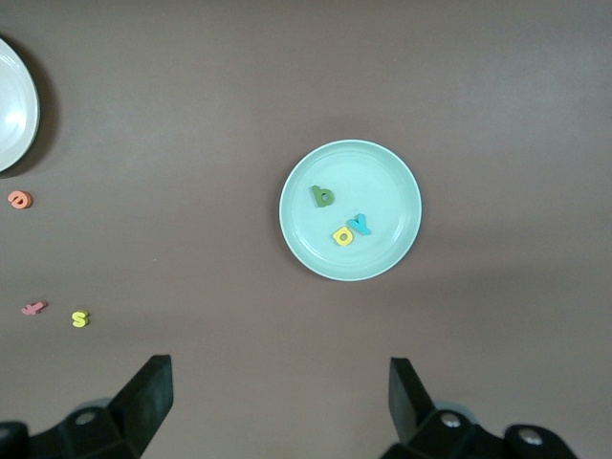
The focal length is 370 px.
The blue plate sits 53 centimetres from the camera.
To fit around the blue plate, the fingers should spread 20 centimetres.
